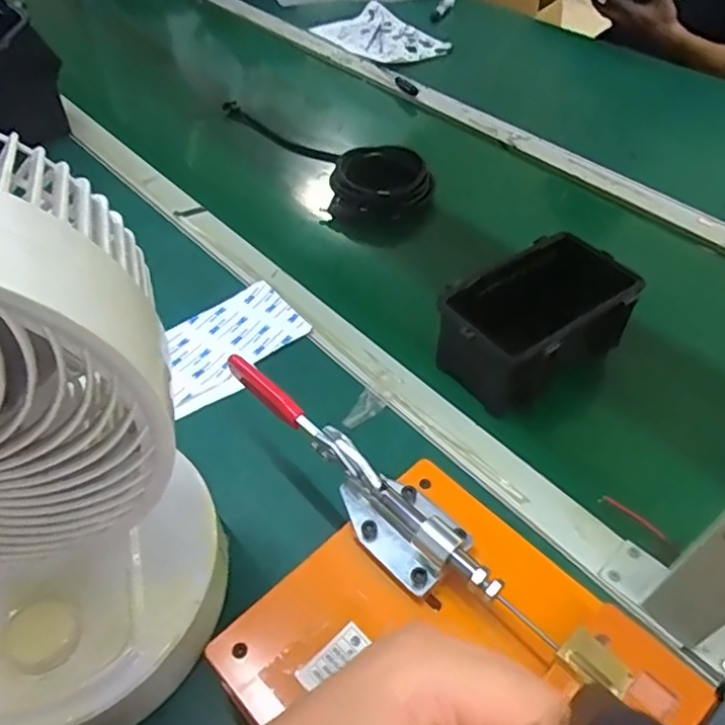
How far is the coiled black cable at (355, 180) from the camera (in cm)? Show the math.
Edges: (227, 117), (431, 173)
True span ≈ 29.6 cm
Span in the image = √((431 - 227)² + (173 - 117)²) = 212 px
Focal length ≈ 620 px
Distance from the camera = focal length · true span / span in the image = 620 · 29.6 / 212 = 86.6 cm
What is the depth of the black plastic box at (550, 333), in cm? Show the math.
Edges: (444, 373), (617, 261)
True span ≈ 18.7 cm
Span in the image = √((617 - 444)² + (373 - 261)²) = 206 px
Distance from the camera = focal length · true span / span in the image = 620 · 18.7 / 206 = 56.3 cm
